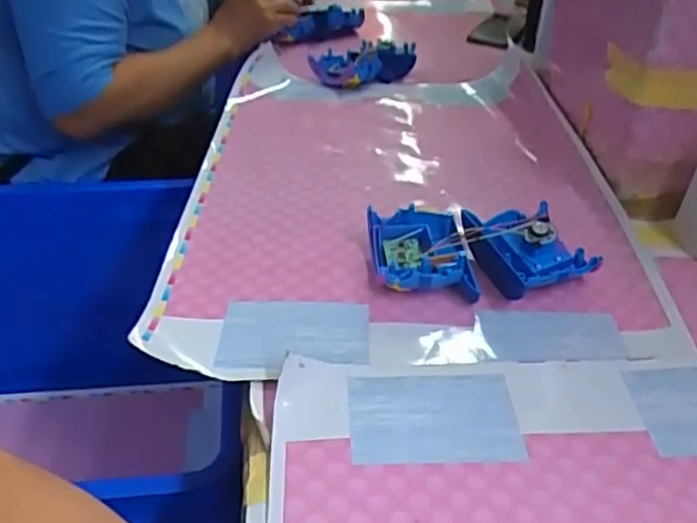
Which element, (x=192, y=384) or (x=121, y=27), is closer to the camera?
(x=121, y=27)

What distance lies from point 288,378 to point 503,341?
0.168 metres

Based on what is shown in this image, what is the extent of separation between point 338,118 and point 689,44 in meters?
0.389

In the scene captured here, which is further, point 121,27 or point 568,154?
point 121,27

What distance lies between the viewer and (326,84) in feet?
2.859

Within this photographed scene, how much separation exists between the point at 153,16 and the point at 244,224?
47.8 cm

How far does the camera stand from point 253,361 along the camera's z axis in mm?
453

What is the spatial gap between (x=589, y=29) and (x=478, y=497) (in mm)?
550

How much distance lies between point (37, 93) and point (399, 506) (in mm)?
737

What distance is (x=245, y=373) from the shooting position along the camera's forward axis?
445 mm

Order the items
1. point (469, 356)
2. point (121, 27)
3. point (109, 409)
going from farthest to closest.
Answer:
1. point (109, 409)
2. point (121, 27)
3. point (469, 356)

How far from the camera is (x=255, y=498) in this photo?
14.83 inches

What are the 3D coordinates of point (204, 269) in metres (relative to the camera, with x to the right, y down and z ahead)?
(-0.118, 0.007, 0.532)

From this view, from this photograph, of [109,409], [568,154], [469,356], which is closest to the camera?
[469,356]

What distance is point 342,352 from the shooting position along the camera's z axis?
462 millimetres

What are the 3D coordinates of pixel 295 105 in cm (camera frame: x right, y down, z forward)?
(-6.4, -19.0, 78.9)

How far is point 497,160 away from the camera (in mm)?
706

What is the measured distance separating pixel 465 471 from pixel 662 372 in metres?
0.173

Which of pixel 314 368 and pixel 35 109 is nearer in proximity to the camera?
pixel 314 368

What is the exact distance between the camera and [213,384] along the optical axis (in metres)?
1.023

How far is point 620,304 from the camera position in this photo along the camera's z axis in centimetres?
51.1

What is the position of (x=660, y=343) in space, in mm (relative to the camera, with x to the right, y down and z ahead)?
(233, 61, 475)

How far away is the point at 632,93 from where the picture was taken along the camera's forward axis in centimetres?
55.6
